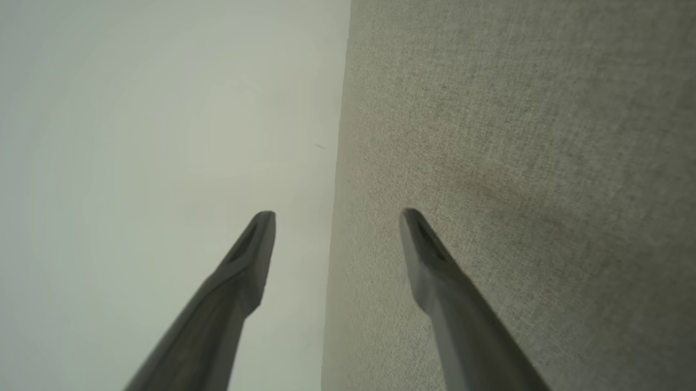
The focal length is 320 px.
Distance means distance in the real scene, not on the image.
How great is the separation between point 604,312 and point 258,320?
2.481 feet

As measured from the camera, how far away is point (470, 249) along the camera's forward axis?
14.7 cm

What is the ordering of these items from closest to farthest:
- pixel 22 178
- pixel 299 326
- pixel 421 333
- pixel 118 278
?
pixel 421 333 < pixel 22 178 < pixel 118 278 < pixel 299 326

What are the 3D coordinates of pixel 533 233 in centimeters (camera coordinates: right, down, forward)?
(7.1, 1.4, 11.7)

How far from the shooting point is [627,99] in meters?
0.089

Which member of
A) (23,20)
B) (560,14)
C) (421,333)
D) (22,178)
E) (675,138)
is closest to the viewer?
(675,138)

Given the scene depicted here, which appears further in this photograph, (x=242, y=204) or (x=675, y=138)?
(x=242, y=204)

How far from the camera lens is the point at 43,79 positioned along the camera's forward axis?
0.439 m

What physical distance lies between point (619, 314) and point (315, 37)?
517mm

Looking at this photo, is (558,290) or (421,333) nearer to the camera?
(558,290)

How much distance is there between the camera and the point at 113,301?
2.056 ft

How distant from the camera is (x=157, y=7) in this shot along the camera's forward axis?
0.438 meters

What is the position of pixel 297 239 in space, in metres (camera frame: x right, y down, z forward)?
(-0.106, 0.093, 0.662)

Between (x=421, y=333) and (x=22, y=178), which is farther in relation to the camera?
(x=22, y=178)

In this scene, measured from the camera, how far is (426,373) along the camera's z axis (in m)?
0.188

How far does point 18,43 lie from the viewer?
1.350 ft

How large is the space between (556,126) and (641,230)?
42mm

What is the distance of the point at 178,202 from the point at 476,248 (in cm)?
56.3

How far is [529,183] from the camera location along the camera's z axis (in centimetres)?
11.8

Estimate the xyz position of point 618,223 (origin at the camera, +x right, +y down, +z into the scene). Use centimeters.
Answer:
(8.2, 0.9, 9.2)

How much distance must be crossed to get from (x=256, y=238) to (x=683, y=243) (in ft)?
0.395

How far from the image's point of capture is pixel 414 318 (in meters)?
0.199

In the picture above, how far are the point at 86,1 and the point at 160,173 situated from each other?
25.5 centimetres
